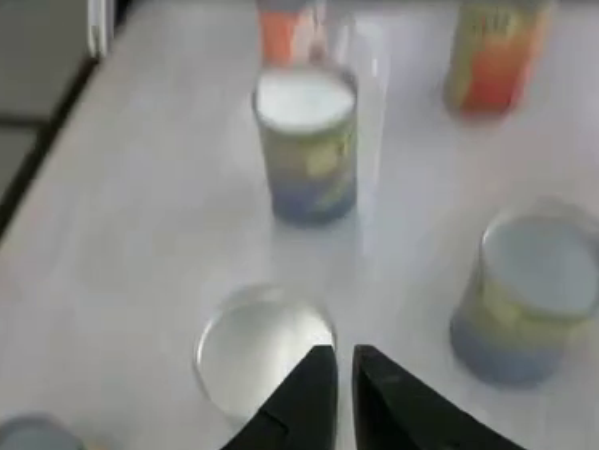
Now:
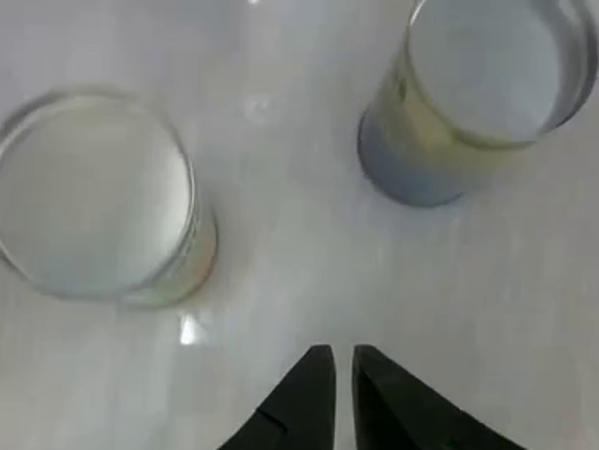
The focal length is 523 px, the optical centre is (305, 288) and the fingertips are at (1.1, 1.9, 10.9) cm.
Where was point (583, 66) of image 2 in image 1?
out of view
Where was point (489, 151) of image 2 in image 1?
[552, 324]
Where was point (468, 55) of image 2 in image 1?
[526, 259]
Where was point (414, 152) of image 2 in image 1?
[496, 333]
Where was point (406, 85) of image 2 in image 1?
[482, 283]
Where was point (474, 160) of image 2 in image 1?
[543, 335]
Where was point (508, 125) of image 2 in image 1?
[564, 304]
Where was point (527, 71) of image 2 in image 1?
[571, 268]
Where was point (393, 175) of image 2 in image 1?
[481, 356]
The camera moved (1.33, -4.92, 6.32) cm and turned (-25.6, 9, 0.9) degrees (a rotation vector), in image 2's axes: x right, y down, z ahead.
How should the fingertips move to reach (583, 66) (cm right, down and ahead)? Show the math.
Match in image 1: out of view, so can't triangulate
Depth by eye ~ 17.8 cm
Right of the camera ~ 9.6 cm
Down from the camera ~ -7.7 cm
From the fingertips = (right, down, depth) - fingertips = (9.6, -7.7, 17.8) - (1.1, 1.9, 10.9) = (8.5, -9.6, 6.9) cm
Would the fingertips close on that exact spot? no
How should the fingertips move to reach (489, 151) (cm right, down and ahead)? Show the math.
Match in image 1: (552, 324)
Lens distortion: small
Without the rotation = (552, 324) rotated by (25.6, -9, -0.9) degrees = (469, 82)
Disparity in y = 82 - 151 = -69 px
Pixels from centre = 82 - 288 = -206 px
Depth = (focal length * move down - pixels from centre * move ahead) / disparity = (523 * (-4.92) - (-206) * 6.32) / (-69) = (-2573.16 - (-1301.92)) / (-69) = -1271.24 / (-69) = 18.4 cm
Right of the camera = (x - centre x) * depth / focal length = (489 - 305) * 18.4 / 523 = 6.5 cm
Down from the camera = (y - centre y) * depth / focal length = (151 - 288) * 18.4 / 523 = -4.8 cm
From the fingertips = (right, down, depth) - fingertips = (6.5, -4.8, 18.4) - (1.1, 1.9, 10.9) = (5.4, -6.7, 7.5) cm
Would the fingertips close on that exact spot? no
